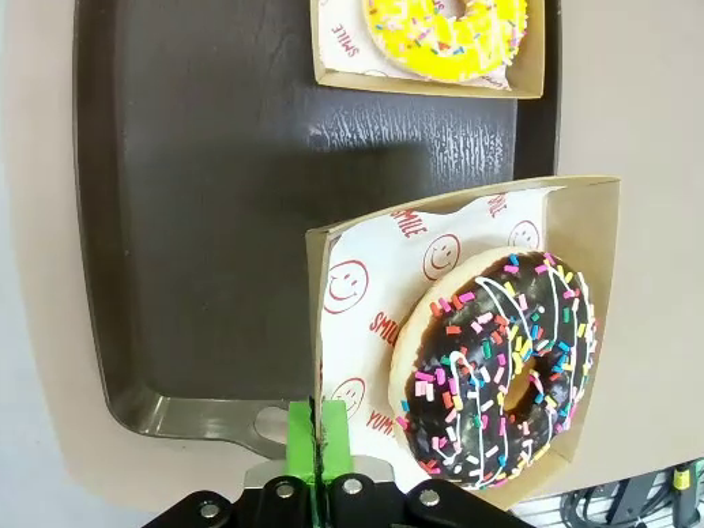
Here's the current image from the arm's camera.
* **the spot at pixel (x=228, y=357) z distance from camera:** 320 mm.
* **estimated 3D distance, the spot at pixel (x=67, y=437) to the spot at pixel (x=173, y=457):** 92 mm.
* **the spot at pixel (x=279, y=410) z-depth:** 334 mm.
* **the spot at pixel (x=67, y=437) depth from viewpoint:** 331 mm.
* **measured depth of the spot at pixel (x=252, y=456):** 346 mm.
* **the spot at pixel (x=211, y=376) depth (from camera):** 323 mm.
